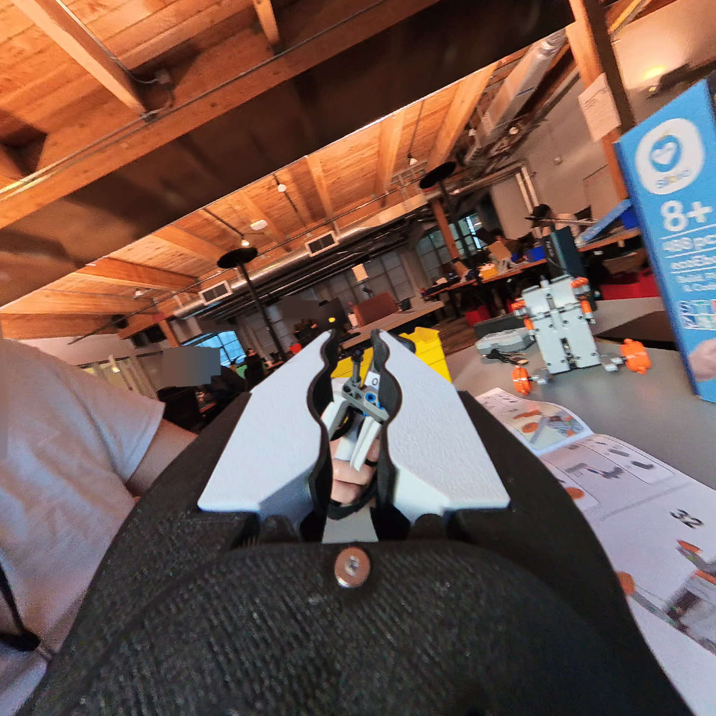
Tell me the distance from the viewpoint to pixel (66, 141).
Looks like 265.2 centimetres.
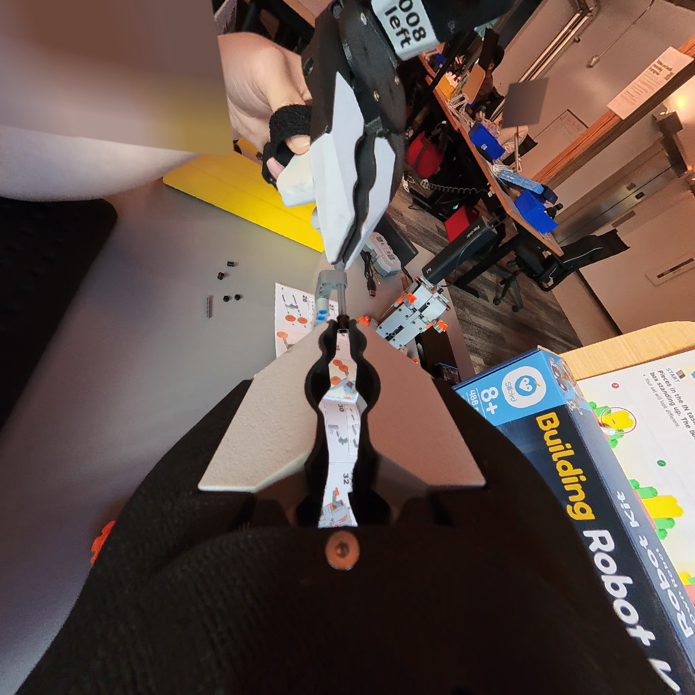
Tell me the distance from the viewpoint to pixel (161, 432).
Looks like 27.9 centimetres.
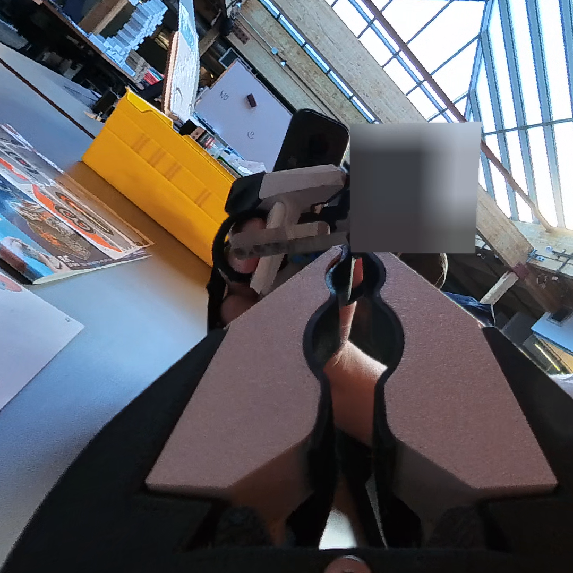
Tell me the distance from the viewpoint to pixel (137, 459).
Looks like 7.4 centimetres.
